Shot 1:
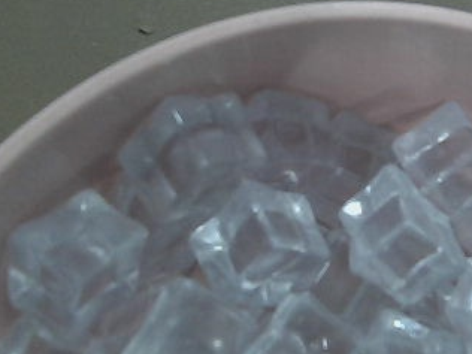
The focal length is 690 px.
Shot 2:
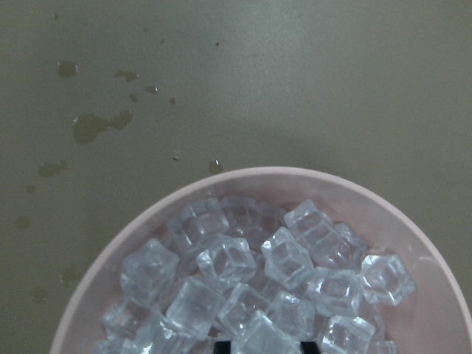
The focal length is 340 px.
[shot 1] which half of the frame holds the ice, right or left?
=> Right.
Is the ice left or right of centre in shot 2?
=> Right.
